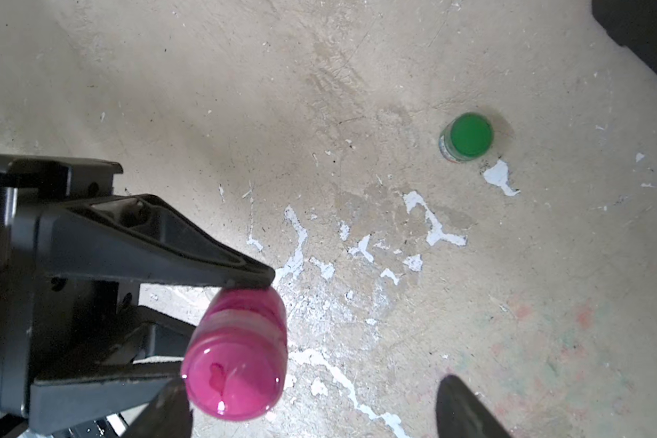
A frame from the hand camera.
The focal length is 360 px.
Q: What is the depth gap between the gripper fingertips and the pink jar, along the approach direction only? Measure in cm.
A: Approx. 1.6 cm.
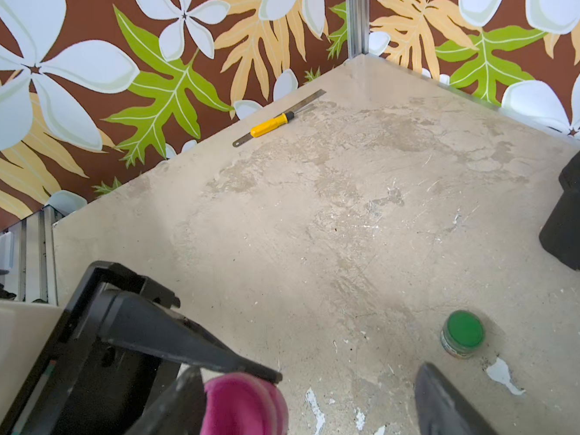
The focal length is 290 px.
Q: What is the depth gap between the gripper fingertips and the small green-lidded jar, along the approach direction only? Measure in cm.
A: Approx. 13.0 cm.
